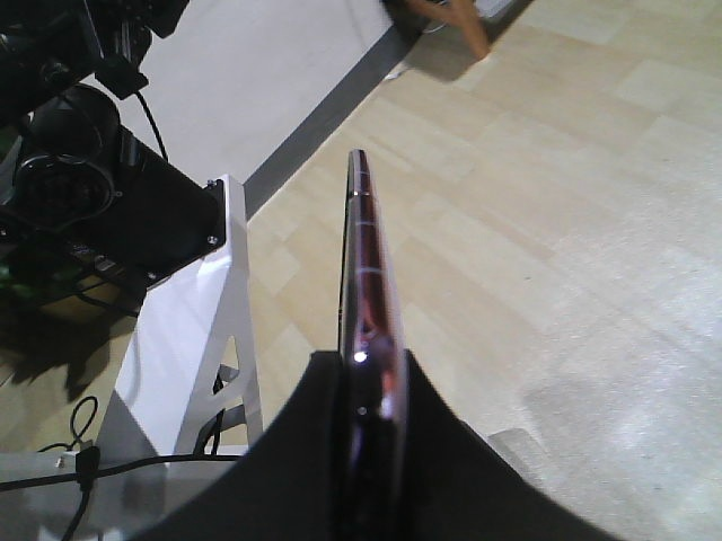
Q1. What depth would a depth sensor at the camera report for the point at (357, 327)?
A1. 10.0 centimetres

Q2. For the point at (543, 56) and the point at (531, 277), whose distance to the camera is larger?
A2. the point at (543, 56)

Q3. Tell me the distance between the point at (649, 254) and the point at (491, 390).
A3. 40.9 centimetres

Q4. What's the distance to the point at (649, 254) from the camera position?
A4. 110.3 centimetres

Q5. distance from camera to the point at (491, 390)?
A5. 112.2 centimetres

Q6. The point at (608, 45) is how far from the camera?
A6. 140.1 centimetres

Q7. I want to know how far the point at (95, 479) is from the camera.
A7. 44.7 centimetres

